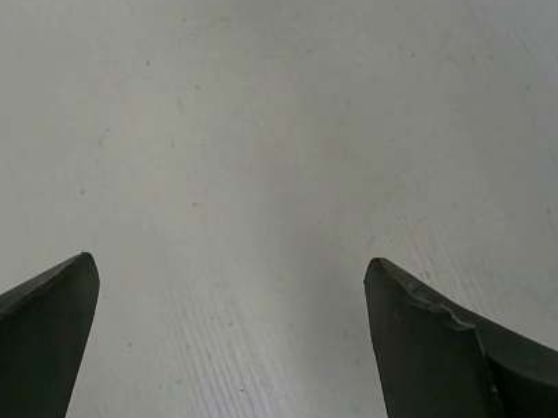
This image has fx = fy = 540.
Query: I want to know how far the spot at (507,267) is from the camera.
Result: roughly 273 mm
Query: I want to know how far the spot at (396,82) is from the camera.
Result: roughly 302 mm
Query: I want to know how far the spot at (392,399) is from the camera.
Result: roughly 125 mm
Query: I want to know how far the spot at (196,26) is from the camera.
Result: roughly 329 mm
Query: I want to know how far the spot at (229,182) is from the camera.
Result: roughly 305 mm
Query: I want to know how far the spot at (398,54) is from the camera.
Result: roughly 305 mm
